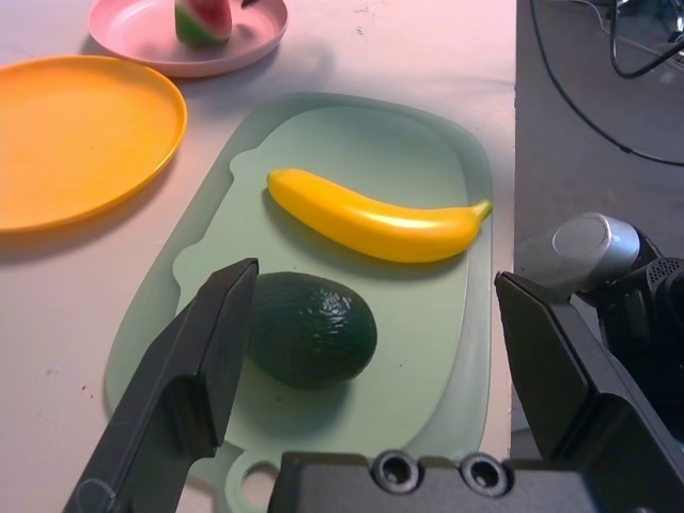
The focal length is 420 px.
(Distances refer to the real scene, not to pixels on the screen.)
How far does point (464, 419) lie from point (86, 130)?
1.197 feet

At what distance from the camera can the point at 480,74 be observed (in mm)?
443

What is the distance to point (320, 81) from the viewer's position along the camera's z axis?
0.421 meters

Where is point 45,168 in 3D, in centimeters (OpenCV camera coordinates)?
(-23.1, -7.0, 32.9)

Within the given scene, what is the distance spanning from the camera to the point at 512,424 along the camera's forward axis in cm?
24.8

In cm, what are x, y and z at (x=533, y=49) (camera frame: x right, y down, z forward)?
(89.7, -97.0, 195.8)

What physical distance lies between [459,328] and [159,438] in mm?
219

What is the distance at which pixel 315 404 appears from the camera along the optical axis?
237 mm

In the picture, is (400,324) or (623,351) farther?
(623,351)

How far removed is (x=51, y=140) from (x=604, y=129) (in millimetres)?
1834

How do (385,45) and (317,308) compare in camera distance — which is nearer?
(317,308)

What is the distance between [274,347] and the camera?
0.205 meters

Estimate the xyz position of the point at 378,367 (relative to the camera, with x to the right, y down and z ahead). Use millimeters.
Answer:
(22, 64, 250)

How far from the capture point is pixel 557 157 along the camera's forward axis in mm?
1527

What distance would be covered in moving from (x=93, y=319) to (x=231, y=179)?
0.142 m

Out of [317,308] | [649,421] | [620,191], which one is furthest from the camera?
[620,191]

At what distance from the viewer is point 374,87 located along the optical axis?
16.54 inches

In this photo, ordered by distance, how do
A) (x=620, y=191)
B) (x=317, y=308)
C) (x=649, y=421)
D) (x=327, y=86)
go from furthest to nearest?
(x=620, y=191)
(x=327, y=86)
(x=317, y=308)
(x=649, y=421)

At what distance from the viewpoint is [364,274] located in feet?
0.948

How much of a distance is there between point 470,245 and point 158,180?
0.806 ft

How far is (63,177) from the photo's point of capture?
32.4 centimetres

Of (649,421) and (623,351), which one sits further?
(623,351)

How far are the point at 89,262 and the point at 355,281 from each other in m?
0.183
